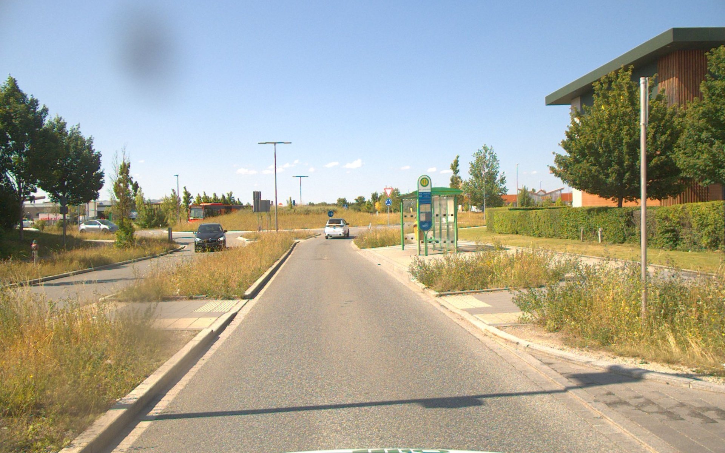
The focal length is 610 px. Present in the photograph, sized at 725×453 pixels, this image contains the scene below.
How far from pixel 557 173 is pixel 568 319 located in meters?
19.1

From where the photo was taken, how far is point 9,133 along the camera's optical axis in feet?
112

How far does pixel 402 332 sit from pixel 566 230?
22299 mm

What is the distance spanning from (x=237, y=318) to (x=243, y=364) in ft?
10.7

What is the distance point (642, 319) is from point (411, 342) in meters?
2.80

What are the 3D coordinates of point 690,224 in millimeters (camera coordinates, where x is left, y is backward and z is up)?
(-10302, -19487, -34)

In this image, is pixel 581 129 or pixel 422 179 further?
pixel 581 129

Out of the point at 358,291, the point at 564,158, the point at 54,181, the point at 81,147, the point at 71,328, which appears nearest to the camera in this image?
the point at 71,328

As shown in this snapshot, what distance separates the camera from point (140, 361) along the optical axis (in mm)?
6071

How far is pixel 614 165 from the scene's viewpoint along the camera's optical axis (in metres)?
23.8

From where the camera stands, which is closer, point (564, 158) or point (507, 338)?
point (507, 338)

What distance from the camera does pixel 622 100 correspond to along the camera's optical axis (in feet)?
78.8

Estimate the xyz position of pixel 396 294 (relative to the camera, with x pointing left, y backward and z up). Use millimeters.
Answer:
(-616, -13254, -1487)

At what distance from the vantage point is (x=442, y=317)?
992 centimetres

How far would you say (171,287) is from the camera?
12620 mm

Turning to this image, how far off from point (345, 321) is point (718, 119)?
11.2m

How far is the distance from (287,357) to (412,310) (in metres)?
4.13

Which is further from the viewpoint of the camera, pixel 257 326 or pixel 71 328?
pixel 257 326

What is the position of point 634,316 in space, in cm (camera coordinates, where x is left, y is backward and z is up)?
(-329, -755, -111)

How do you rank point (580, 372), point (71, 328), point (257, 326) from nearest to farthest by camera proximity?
point (580, 372), point (71, 328), point (257, 326)

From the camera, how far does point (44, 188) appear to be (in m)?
36.7

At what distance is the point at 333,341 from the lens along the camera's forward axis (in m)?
8.06

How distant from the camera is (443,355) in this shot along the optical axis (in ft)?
23.4
